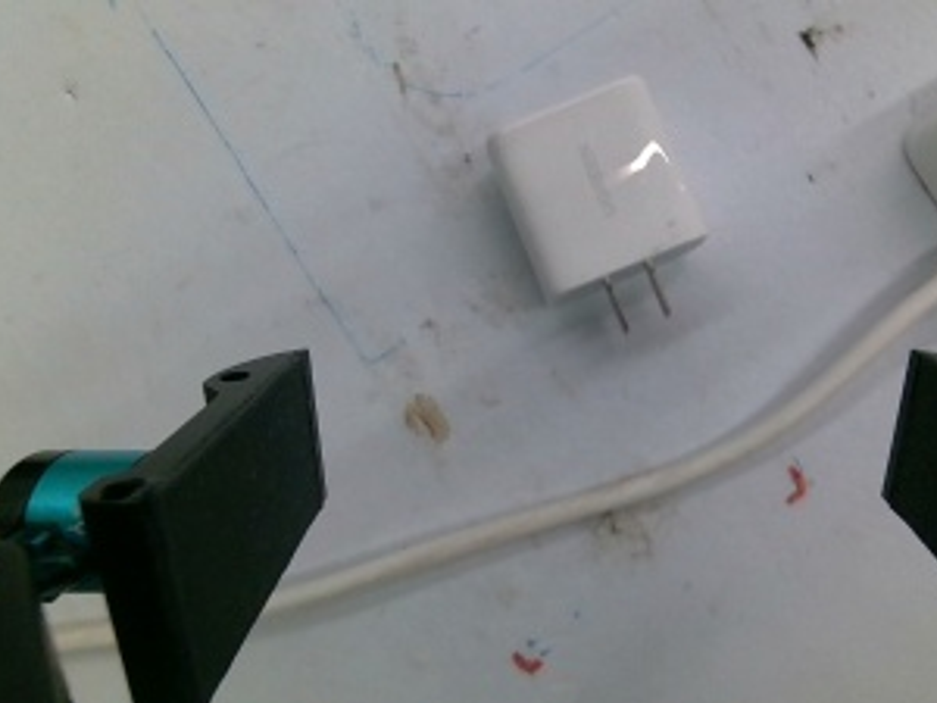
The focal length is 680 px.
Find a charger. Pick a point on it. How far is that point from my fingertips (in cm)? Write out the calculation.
Where the fingertips would meet: at (601, 420), depth ≈ 11.4 cm
Charger: at (601, 189), depth ≈ 18.1 cm
Forward = object depth − fingertip depth = 18.1 − 11.4 = 6.7 cm
Right of the fingertips ≈ 0.6 cm
Down from the fingertips ≈ -5.7 cm
Total distance = √(forward² + right² + down²) = √(6.7² + 0.6² + (-5.7)²) = 8.8 cm
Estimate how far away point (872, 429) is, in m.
0.20
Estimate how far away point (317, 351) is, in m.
0.21
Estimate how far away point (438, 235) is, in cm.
20.9
